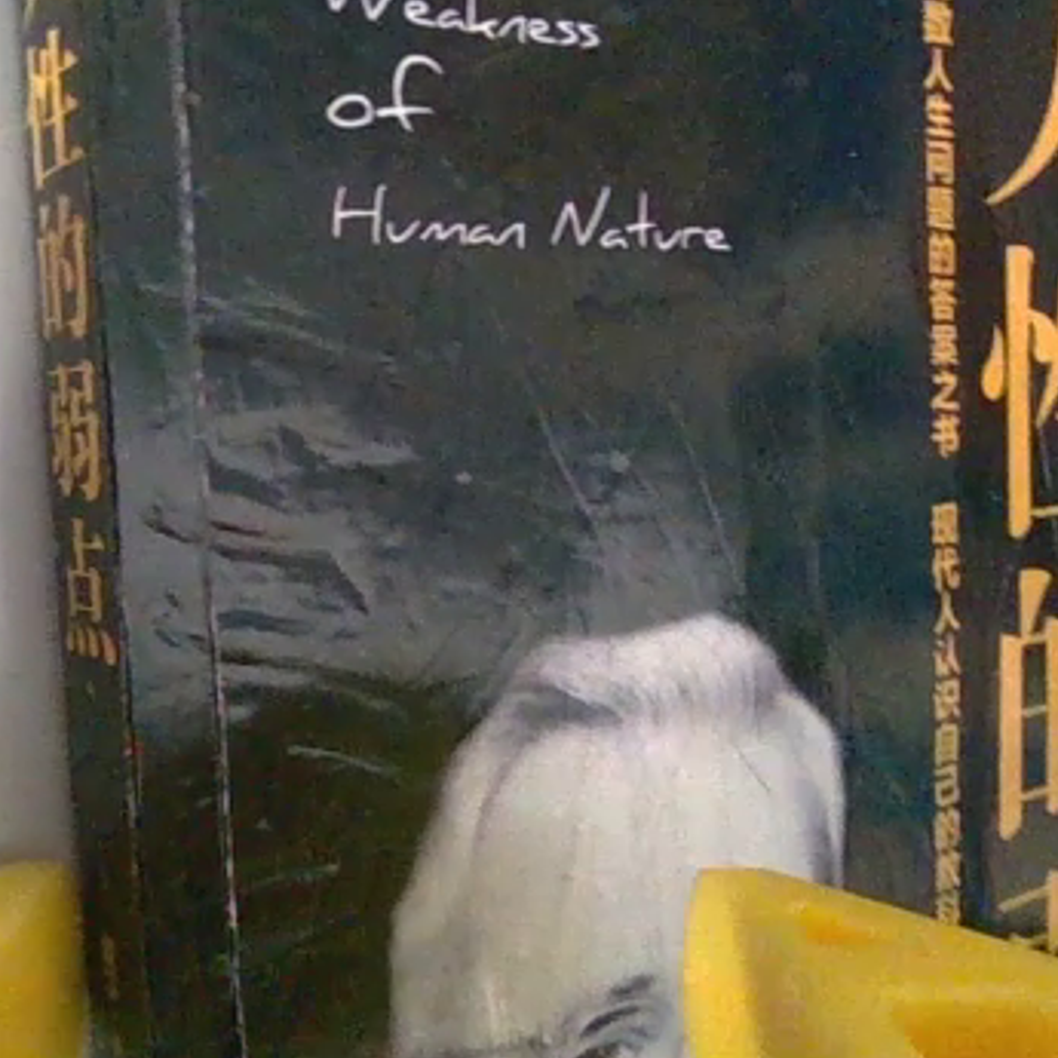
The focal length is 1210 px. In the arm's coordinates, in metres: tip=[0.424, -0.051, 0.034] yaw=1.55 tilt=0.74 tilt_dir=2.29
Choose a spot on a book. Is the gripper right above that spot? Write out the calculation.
Book: pixel (633, 207)
Spot straight below the gripper: (389, 925)
Offset right in the image ≈ 0.021 m
Offset up in the image ≈ 0.057 m
Image right, in the arm's axes = (cos(yaw), sin(yaw)) = (cos(1.55), sin(1.55)) = (0.021, 1.000)
Image up, in the arm's axes = (-sin(yaw), cos(yaw)) = (-1.000, 0.021)
Move = offset right × image right + offset up × image up = 0.021 × (0.021, 1.000) + 0.057 × (-1.000, 0.021) = (-0.057, 0.022) m
Target = tip + move = (0.424, -0.051) + (-0.057, 0.022) = (0.367, -0.029) m
Length of the move = √((-0.057)² + 0.022²) = 0.061 m
Lined up (within 0.02 m)? 0.061 ≥ 0.02, so no
